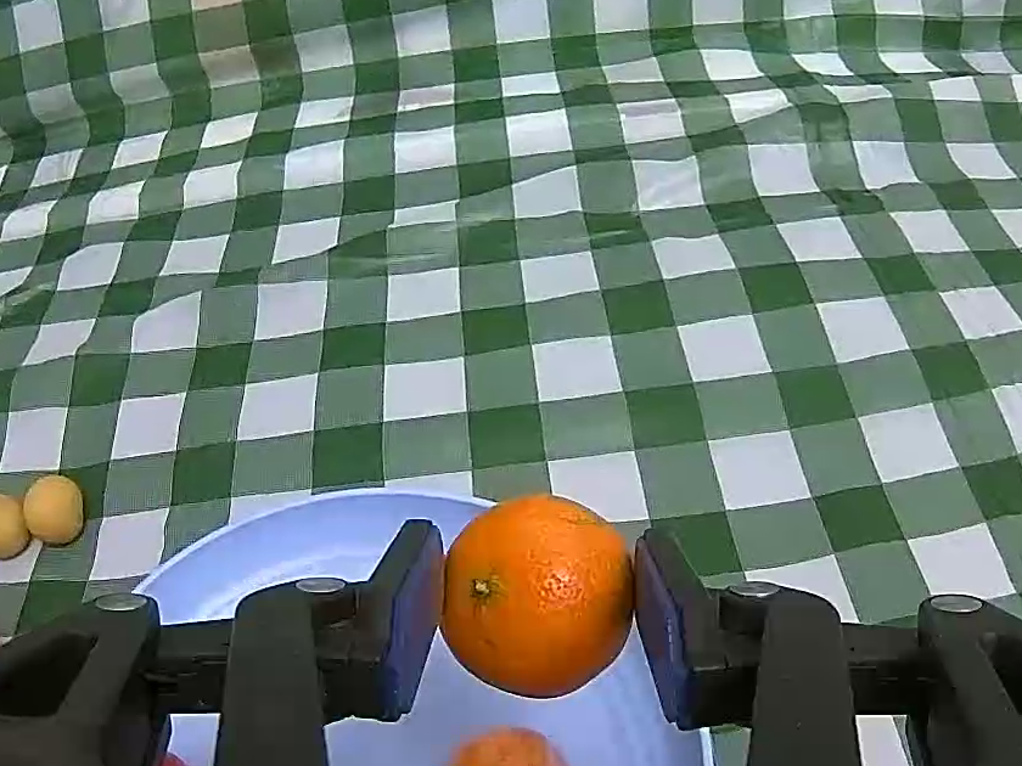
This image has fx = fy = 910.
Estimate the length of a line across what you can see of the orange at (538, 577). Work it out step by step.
True size ≈ 3.1 cm
Edge pixels: (531, 696), (544, 495)
Size in the image = sqrt((544 - 531)^2 + (696 - 495)^2) = 201 px
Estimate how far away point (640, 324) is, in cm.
38.2
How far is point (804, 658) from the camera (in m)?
0.081
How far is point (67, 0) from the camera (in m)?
0.490
